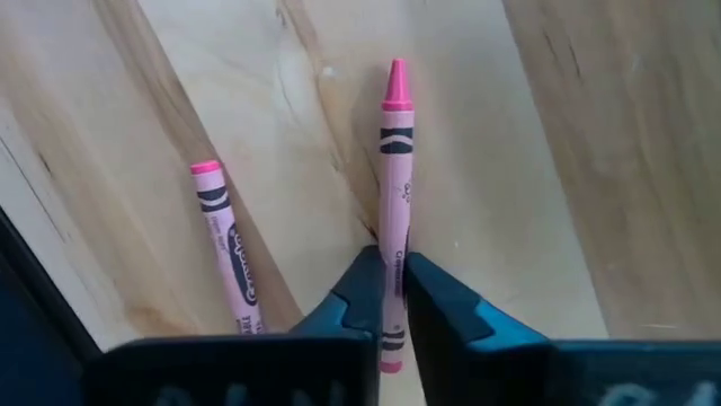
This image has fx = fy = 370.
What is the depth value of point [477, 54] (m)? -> Looks like 0.082 m.
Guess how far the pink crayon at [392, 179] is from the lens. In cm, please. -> The depth is 8.9 cm.
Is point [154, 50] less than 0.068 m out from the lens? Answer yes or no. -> no
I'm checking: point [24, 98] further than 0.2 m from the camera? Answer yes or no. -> no
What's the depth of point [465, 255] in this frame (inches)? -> 3.9 in.
